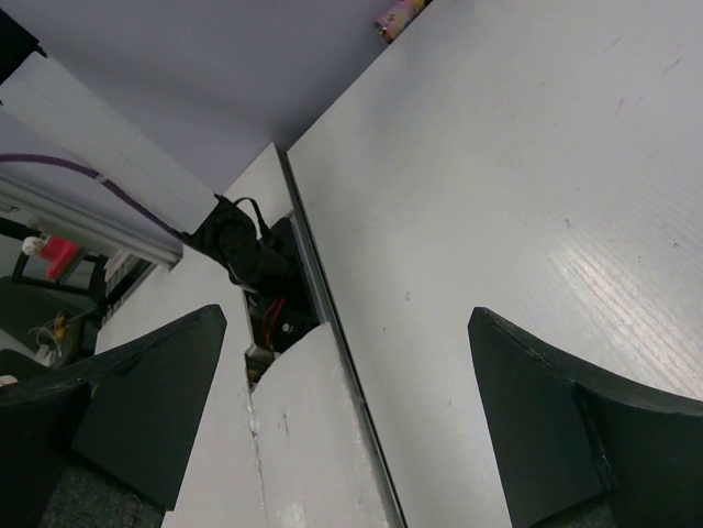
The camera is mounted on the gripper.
the spot at pixel (297,440) range from camera = 44.0 cm.
camera range to the spot at pixel (19,145) = 61.8 cm.
distant one of the spot at pixel (260,172), the spot at pixel (222,17) = The spot at pixel (260,172).
